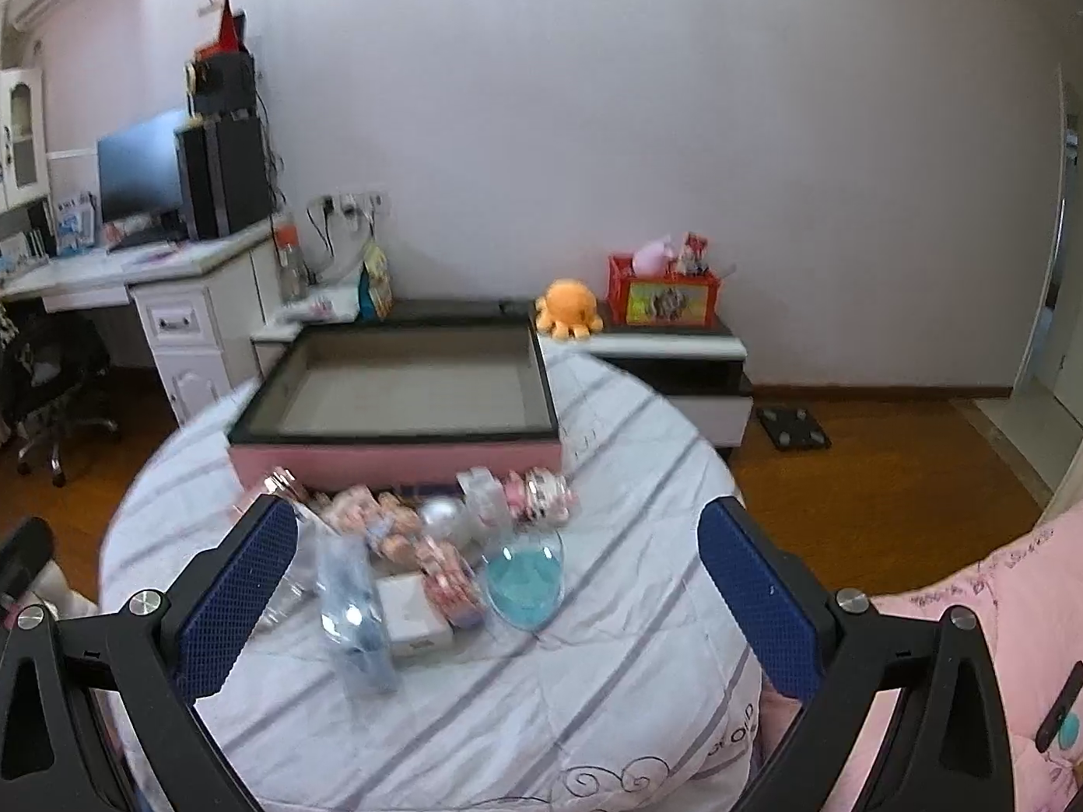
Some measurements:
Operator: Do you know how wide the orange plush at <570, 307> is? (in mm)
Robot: I'd say 168 millimeters.
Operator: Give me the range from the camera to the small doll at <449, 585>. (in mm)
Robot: 259 millimeters.
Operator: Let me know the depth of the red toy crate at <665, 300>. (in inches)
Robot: About 54 inches from the camera.
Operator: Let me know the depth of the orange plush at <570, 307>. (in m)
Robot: Close to 1.31 meters.
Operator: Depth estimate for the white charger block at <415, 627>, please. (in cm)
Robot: I'd say 25 centimeters.
